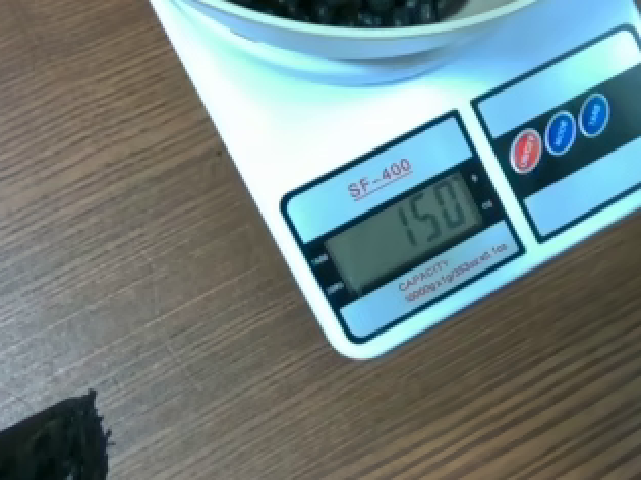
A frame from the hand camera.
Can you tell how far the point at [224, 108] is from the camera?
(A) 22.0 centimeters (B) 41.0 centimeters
(A) 22.0 centimeters
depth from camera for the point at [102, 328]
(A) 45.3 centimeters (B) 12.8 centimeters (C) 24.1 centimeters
(C) 24.1 centimeters
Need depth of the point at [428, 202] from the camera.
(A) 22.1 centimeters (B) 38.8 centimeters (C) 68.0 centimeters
(A) 22.1 centimeters
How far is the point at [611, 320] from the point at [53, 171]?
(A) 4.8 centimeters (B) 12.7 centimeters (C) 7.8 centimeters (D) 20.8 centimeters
(D) 20.8 centimeters
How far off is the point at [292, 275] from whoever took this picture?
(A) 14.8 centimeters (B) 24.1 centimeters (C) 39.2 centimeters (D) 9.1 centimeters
(B) 24.1 centimeters
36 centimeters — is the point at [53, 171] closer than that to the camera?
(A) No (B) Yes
(B) Yes
